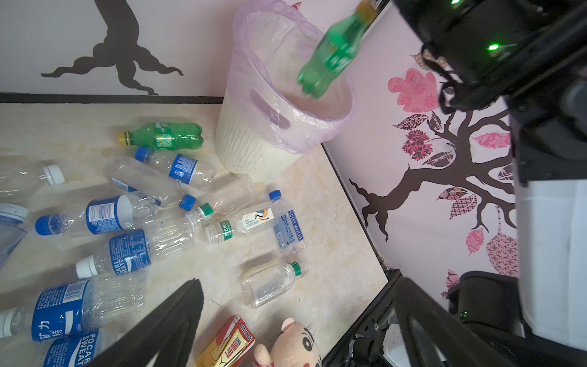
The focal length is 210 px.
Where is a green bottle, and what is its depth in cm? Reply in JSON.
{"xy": [170, 135], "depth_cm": 45.5}
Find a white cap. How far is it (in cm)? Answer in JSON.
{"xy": [53, 175], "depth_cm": 35.2}
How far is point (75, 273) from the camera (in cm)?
33.8
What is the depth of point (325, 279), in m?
0.577
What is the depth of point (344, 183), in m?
0.855
